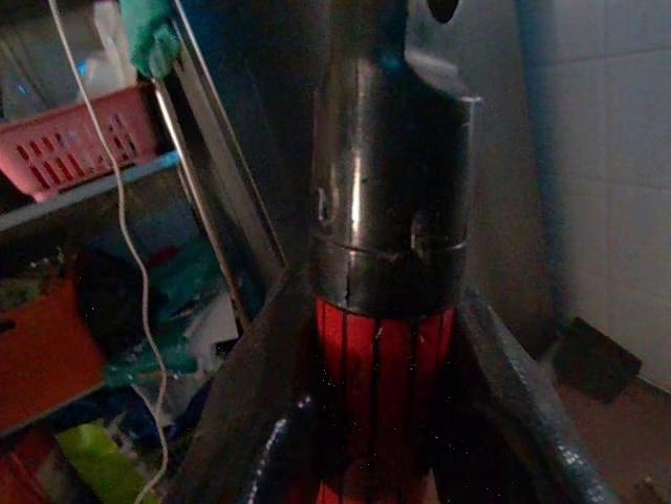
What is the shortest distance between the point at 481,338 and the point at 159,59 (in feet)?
2.514

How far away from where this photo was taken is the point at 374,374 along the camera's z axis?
62 mm

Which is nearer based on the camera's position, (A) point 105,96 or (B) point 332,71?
(B) point 332,71

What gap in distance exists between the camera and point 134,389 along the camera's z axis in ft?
3.044

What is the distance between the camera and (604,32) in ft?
2.406

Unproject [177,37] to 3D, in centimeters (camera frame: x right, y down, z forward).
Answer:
(-24.0, -31.9, 63.6)

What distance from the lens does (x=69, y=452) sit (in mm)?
900

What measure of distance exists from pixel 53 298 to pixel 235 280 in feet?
1.113

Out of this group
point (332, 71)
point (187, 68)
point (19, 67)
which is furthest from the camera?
point (19, 67)

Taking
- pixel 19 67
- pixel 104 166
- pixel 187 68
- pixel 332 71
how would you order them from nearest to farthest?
pixel 332 71, pixel 187 68, pixel 104 166, pixel 19 67

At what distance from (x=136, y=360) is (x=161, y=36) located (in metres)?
0.596

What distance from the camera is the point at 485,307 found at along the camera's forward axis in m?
0.068

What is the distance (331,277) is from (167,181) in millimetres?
1191

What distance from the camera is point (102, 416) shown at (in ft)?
2.987

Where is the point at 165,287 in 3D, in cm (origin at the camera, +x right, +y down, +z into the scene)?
(-37.9, 7.8, 93.5)

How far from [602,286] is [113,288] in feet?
3.474

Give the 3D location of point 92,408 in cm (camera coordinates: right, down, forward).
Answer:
(-52.7, 33.7, 91.5)

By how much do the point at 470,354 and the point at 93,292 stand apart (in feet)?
3.078

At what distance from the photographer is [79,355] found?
2.748 ft

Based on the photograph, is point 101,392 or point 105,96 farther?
point 101,392

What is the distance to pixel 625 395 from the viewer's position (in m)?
1.014

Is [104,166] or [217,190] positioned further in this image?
[217,190]

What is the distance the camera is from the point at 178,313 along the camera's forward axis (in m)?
0.943
